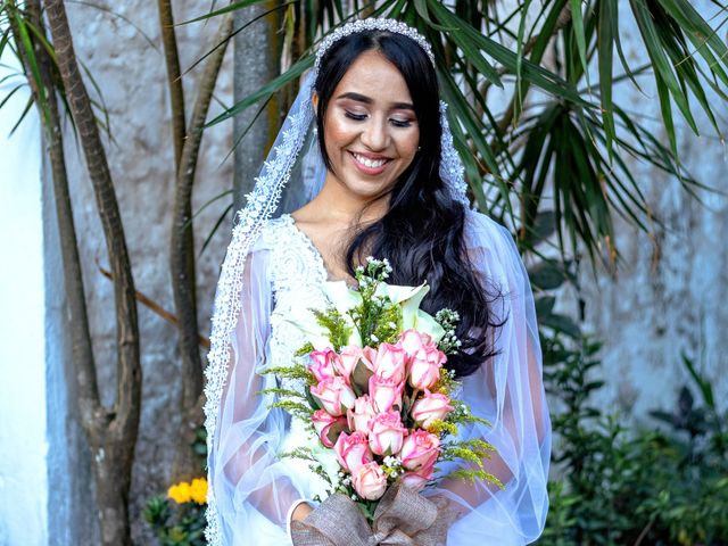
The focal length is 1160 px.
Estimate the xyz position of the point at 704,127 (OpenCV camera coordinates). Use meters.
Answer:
(1.61, -0.69, 5.51)

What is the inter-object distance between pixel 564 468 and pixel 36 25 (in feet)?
8.67

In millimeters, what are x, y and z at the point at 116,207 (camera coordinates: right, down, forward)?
(-795, -210, 3734)

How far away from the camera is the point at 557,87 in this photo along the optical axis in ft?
9.61

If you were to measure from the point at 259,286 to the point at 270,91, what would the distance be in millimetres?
661

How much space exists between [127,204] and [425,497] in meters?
2.38

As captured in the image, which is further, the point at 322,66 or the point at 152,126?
the point at 152,126

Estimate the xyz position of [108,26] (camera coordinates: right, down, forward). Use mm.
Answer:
(-917, -884, 4176)

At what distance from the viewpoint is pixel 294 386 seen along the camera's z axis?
2.59 metres

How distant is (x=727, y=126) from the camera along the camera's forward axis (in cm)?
549

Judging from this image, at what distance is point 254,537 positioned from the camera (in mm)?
2502

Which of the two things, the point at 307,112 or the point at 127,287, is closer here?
the point at 307,112

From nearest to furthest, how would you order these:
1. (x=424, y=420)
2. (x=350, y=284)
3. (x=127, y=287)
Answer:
(x=424, y=420)
(x=350, y=284)
(x=127, y=287)

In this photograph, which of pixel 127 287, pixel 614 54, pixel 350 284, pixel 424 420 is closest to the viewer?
pixel 424 420

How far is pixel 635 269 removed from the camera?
5.70m

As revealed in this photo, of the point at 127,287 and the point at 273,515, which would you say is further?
the point at 127,287

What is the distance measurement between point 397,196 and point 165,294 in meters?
1.95

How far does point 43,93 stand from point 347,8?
1022 mm

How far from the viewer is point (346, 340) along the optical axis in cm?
222

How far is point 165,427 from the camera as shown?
14.6 feet

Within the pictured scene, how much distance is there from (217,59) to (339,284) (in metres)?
1.50

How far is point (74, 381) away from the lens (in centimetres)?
400

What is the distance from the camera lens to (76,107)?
351cm
